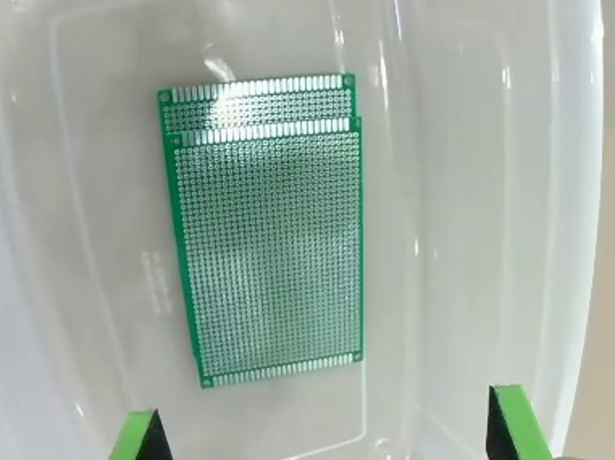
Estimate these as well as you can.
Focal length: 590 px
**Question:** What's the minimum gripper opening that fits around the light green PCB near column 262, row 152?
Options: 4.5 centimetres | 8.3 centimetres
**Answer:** 8.3 centimetres

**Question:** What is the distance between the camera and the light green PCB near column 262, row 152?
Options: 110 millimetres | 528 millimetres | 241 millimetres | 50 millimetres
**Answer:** 241 millimetres

